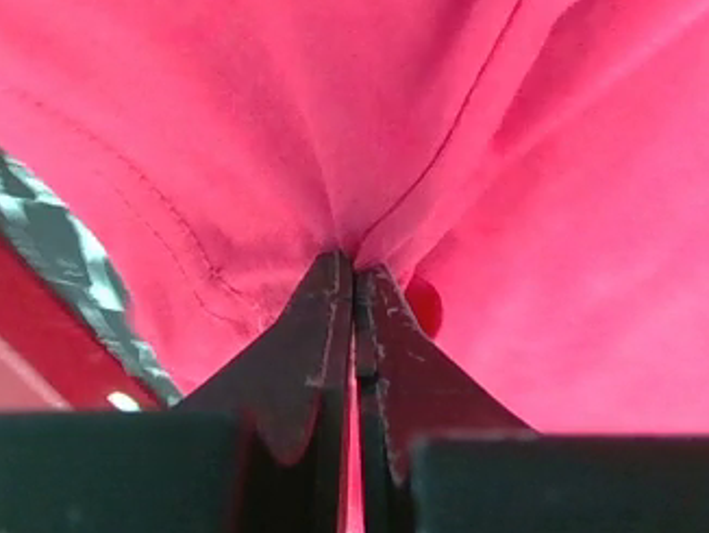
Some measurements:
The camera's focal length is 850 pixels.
Distance of pixel 11,373 relative to pixel 192,301 in centimetres? Round it. Answer: 8 cm
Give me the direct distance from pixel 516,296 to pixel 701,42. [centimetres] Round it. Answer: 6 cm
Please compute the straight-line distance between pixel 292,323 and pixel 129,94. [centimetres] Round it. Answer: 7 cm
Compute the depth difference, pixel 11,373 minus pixel 701,42. [centimetres] Round it. Answer: 10 cm
I want to know how far pixel 516,296 is from the camera. [centimetres] Round it. Answer: 17 cm
Given pixel 192,301 and pixel 129,94, return the one farther from the camera. Answer: pixel 192,301
